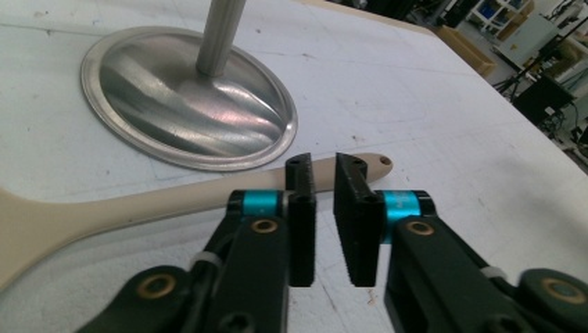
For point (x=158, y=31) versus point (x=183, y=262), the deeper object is point (x=158, y=31).
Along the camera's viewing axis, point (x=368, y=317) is 165mm out.
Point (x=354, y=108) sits 301mm from the camera.
